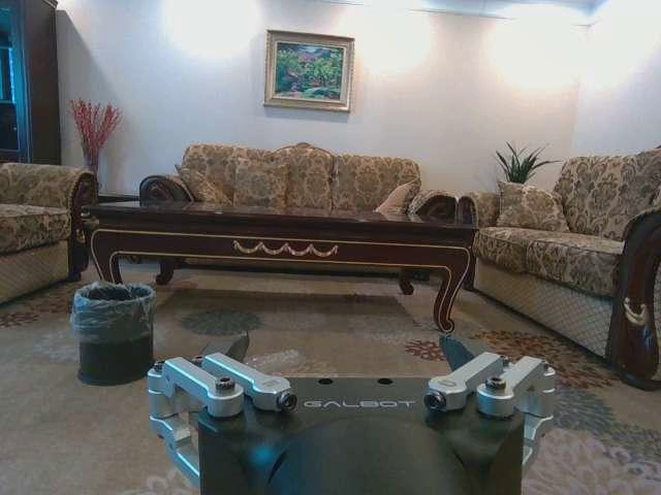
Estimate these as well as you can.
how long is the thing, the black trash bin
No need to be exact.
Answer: 0.33m.
